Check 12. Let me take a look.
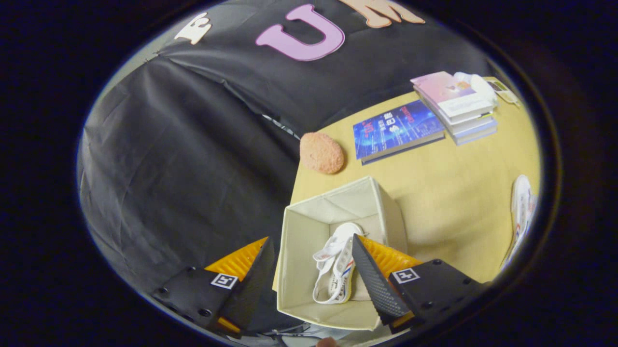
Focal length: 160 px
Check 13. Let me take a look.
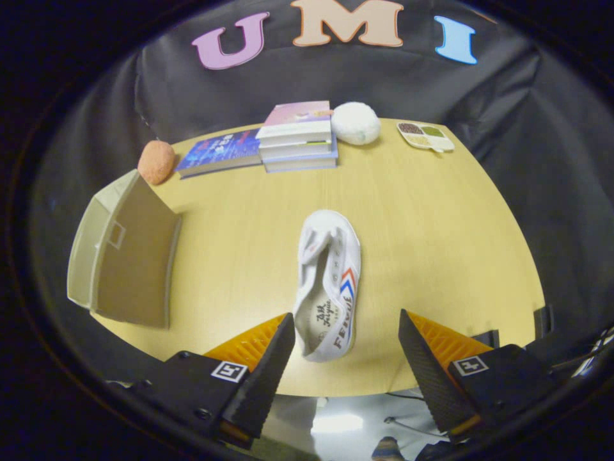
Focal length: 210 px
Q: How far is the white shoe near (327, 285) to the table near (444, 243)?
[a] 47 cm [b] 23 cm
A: [b] 23 cm
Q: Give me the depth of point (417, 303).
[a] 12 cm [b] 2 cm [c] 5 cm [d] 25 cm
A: [d] 25 cm
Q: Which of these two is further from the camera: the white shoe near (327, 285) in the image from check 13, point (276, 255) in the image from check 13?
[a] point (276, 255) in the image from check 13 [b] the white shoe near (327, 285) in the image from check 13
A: [a] point (276, 255) in the image from check 13
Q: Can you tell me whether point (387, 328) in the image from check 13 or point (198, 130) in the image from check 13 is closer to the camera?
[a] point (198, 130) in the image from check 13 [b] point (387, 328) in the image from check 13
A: [b] point (387, 328) in the image from check 13
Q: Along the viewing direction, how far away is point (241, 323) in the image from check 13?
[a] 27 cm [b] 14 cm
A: [a] 27 cm
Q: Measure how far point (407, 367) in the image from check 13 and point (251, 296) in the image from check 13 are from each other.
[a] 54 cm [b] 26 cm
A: [b] 26 cm
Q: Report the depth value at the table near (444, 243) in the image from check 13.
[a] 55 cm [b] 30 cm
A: [b] 30 cm
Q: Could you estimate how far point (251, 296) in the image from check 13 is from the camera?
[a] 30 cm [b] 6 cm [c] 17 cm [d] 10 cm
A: [a] 30 cm
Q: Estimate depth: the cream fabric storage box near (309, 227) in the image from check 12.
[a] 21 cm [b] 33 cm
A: [b] 33 cm
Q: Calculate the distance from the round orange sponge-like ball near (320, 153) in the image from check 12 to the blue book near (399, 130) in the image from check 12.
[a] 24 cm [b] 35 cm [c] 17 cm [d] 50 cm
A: [a] 24 cm
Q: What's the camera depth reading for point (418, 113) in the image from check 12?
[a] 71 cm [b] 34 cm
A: [b] 34 cm
